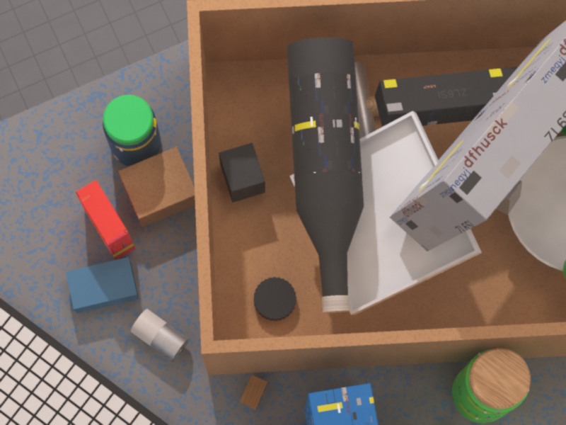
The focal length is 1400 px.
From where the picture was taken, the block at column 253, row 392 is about 1.63 m away.
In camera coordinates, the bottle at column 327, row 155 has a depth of 1.53 m.
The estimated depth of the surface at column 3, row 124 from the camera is 1.72 m.
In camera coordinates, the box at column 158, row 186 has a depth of 1.66 m.
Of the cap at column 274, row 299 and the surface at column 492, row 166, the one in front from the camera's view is the surface at column 492, row 166.
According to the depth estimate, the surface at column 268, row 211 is 1.69 m from the camera.
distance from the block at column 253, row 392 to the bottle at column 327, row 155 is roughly 0.30 m
